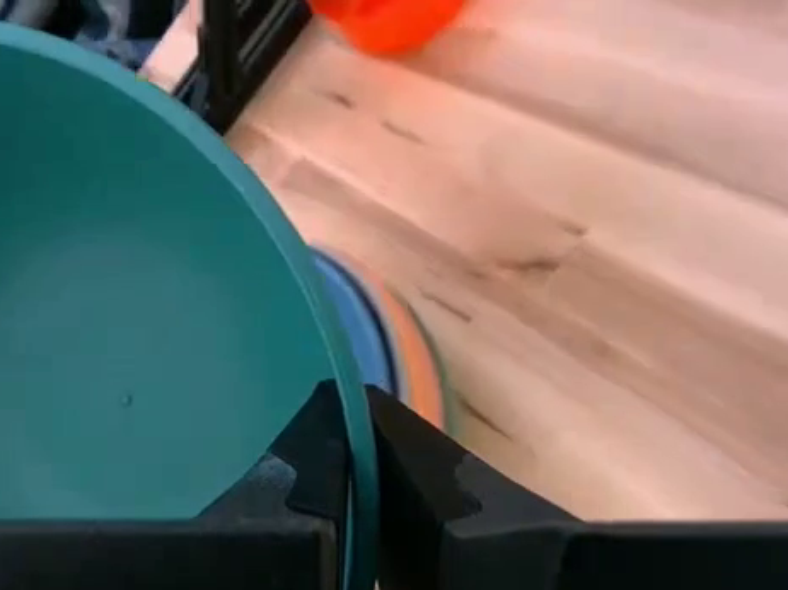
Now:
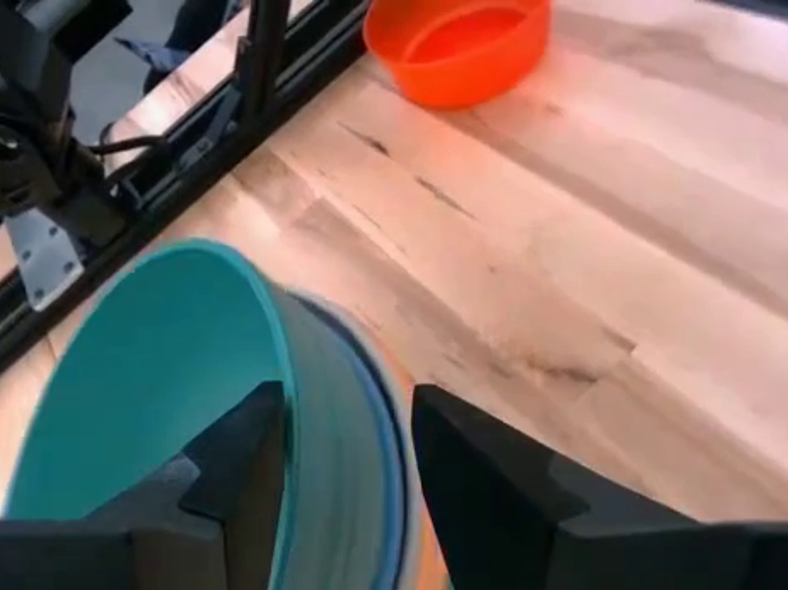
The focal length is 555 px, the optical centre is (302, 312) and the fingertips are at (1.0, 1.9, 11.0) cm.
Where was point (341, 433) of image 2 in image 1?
[340, 325]
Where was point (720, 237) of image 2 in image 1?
[642, 121]
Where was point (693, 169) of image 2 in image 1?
[615, 66]
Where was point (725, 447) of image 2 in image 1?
[677, 303]
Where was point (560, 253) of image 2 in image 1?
[514, 163]
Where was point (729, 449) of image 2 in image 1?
[680, 304]
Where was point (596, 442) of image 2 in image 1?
[566, 319]
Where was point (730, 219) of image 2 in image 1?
[651, 105]
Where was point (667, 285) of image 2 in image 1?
[607, 174]
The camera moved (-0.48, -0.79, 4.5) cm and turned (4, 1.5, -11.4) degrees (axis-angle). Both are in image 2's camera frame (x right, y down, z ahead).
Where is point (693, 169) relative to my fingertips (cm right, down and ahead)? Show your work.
Same point in image 1: (615, 66)
Lens distortion: small
With the camera's turn undone = (615, 66) rotated by (-4, -1.5, 11.4) degrees = (626, 176)
Parallax in x = 626 - 693 = -67 px
Pixels from centre = 626 - 302 = 324 px
Depth = (focal length × move right - pixels from centre × move ahead) / parallax = (555 × (-0.48) - 324 × 4.5) / (-67) = (-266.4 - 1458) / (-67) = -1724.4 / (-67) = 25.7 cm
Right of the camera ≈ 18.3 cm
Down from the camera ≈ -6.8 cm
Offset = (right, down, depth) - fingertips = (18.3, -6.8, 25.7) - (1.0, 1.9, 11.0) = (17.3, -8.7, 14.7) cm
Would the fingertips close on that exact spot? no
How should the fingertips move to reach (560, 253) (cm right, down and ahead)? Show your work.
Same point in image 1: (514, 163)
Lens distortion: small
With the camera's turn undone = (514, 163) rotated by (-4, -1.5, 11.4) degrees = (516, 247)
Parallax in x = 516 - 560 = -44 px
Pixels from centre = 516 - 302 = 214 px
Depth = (focal length × move right - pixels from centre × move ahead) / parallax = (555 × (-0.48) - 214 × 4.5) / (-44) = (-266.4 - 963) / (-44) = -1229.4 / (-44) = 27.9 cm
Right of the camera = (x - centre x) × depth / focal length = (560 - 302) × 27.9 / 555 = 13.0 cm
Down from the camera = (y - centre y) × depth / focal length = (253 - 312) × 27.9 / 555 = -3.0 cm
Offset = (right, down, depth) - fingertips = (13.0, -3.0, 27.9) - (1.0, 1.9, 11.0) = (12.0, -4.9, 16.9) cm
Would the fingertips close on that exact spot? no
